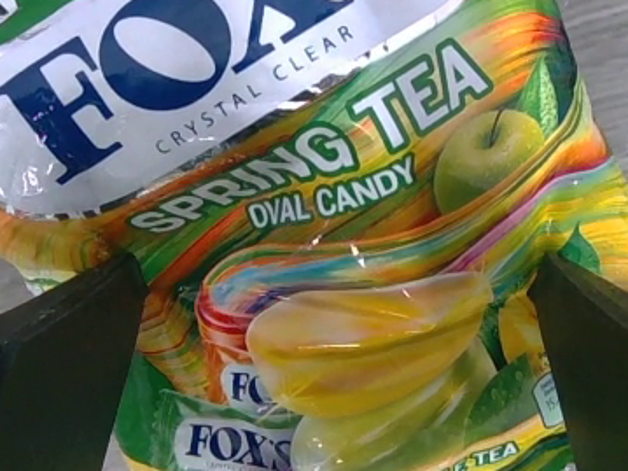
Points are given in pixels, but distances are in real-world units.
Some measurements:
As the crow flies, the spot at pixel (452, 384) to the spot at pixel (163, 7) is nine centimetres.
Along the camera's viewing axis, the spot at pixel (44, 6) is twelve centimetres out.
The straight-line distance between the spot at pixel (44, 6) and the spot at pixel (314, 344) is eight centimetres.
